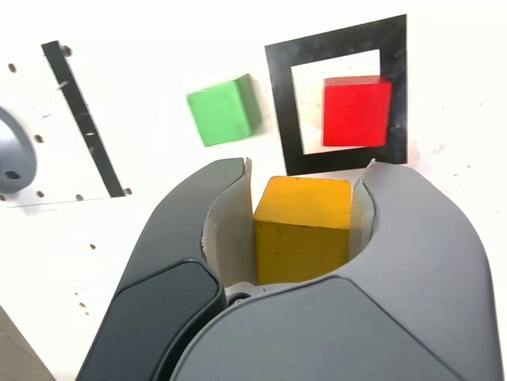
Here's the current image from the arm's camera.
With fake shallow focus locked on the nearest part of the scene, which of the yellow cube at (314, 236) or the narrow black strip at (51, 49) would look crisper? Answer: the yellow cube
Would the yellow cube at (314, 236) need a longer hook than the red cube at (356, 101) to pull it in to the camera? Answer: no
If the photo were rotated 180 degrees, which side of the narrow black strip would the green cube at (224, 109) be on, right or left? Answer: left
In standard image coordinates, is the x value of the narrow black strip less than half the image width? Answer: yes
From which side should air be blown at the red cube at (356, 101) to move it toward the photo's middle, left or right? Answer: right
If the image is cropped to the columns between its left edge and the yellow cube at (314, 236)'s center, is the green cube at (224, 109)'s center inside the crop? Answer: yes
